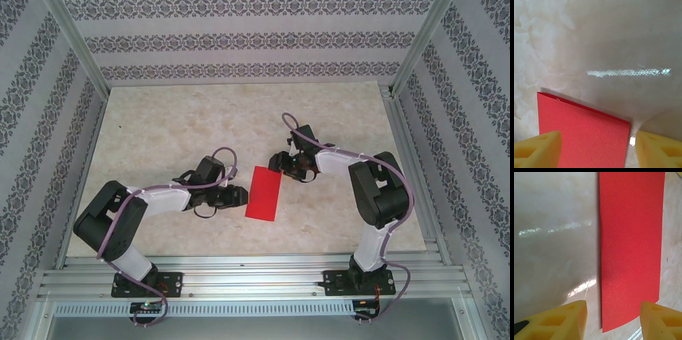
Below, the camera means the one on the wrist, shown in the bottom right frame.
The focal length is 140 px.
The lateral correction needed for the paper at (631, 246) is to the right.
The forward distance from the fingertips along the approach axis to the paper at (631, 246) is 2.4 inches.
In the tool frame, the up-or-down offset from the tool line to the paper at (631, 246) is 0.8 inches up.
